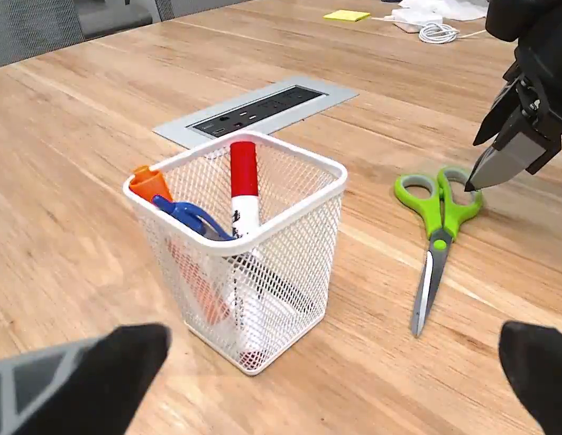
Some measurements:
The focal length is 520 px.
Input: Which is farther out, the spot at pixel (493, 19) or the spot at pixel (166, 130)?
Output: The spot at pixel (166, 130).
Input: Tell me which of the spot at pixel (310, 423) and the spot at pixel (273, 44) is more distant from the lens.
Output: The spot at pixel (273, 44).
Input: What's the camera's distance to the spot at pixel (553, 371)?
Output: About 0.087 metres.
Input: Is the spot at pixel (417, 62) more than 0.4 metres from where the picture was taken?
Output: Yes.
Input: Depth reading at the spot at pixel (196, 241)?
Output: About 0.242 metres.
